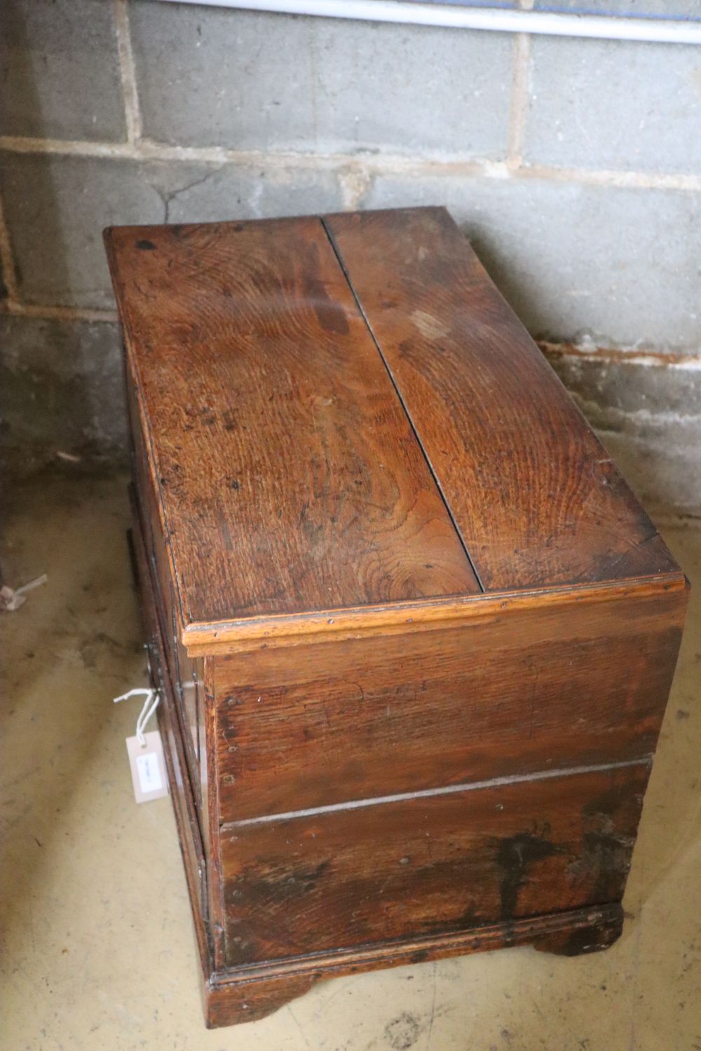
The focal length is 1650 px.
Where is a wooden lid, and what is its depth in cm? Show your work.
Position in the image: (357, 422)
Edges: (118, 300), (677, 574)
Size in pixels = sqrt((677 - 118)^2 + (574 - 300)^2) = 623 px
Physical size: about 50.8 cm
Depth = focal length * physical size / size in pixels = 1650 * 50.8 / 623 = 134.5 cm
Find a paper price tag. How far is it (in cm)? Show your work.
Position in the image: (147, 767)
Edges: (144, 735), (151, 800)
Size in pixels = sqrt((151 - 144)^2 + (800 - 735)^2) = 65 px
Physical size: about 6.4 cm
Depth = focal length * physical size / size in pixels = 1650 * 6.4 / 65 = 162.5 cm
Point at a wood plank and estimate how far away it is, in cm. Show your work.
Position in the image: (444, 705)
Edges: (218, 746), (675, 661)
Size in pixels = sqrt((675 - 218)^2 + (746 - 661)^2) = 465 px
Physical size: about 35.4 cm
Depth = focal length * physical size / size in pixels = 1650 * 35.4 / 465 = 125.6 cm
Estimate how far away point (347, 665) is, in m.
1.219
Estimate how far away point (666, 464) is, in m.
1.907
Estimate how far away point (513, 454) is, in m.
1.329
